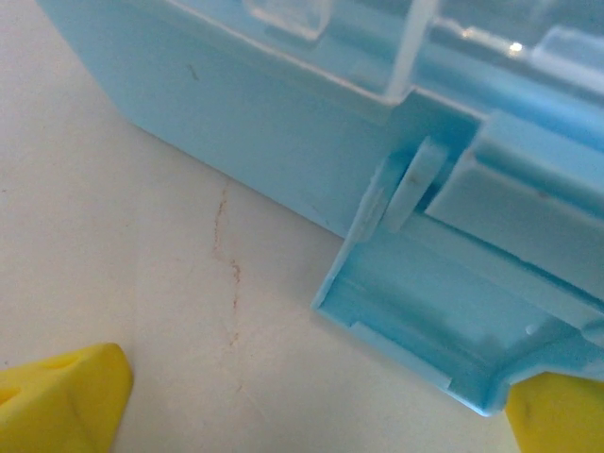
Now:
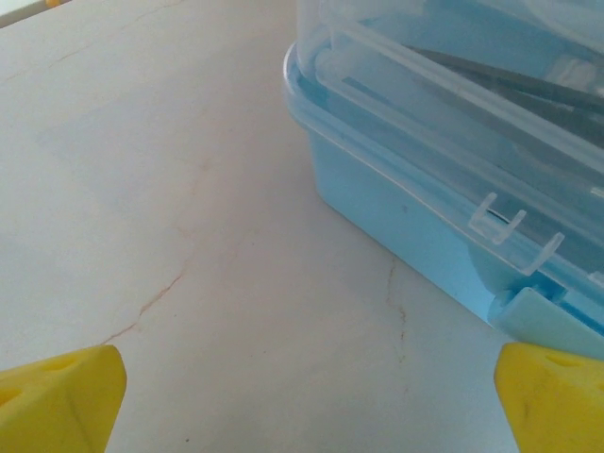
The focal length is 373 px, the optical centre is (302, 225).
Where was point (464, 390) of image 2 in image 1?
[332, 374]
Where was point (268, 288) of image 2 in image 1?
[21, 256]
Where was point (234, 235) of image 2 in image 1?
out of view
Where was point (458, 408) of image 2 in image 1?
[322, 405]
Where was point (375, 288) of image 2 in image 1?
[194, 234]
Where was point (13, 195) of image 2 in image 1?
out of view
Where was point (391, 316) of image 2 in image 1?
[218, 274]
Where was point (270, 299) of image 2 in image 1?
[22, 273]
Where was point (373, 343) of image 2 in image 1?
[188, 321]
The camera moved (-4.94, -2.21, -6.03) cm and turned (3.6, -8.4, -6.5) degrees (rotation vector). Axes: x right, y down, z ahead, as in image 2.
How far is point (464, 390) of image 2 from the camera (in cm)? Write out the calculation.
Match in image 1: (332, 374)
Lens distortion: small
With the camera's turn undone = (332, 374) rotated by (-3.6, 8.4, 6.5) degrees = (370, 411)
Parallax in x = 370 - 464 = -94 px
Pixels from centre = 370 - 302 = 68 px
Depth = (focal length * move right - pixels from centre * move ahead) / parallax = (373 * (-4.94) - 68 * (-6.03)) / (-94) = (-1842.62 - (-410.04)) / (-94) = -1432.58 / (-94) = 15.2 cm
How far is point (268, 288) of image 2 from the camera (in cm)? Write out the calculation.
Match in image 1: (21, 256)
Lens distortion: small
With the camera's turn undone = (21, 256) rotated by (-3.6, 8.4, 6.5) degrees = (95, 249)
Parallax in x = 95 - 268 = -173 px
Pixels from centre = 95 - 302 = -207 px
Depth = (focal length * move right - pixels from centre * move ahead) / parallax = (373 * (-4.94) - (-207) * (-6.03)) / (-173) = (-1842.62 - 1248.21) / (-173) = -3090.83 / (-173) = 17.9 cm
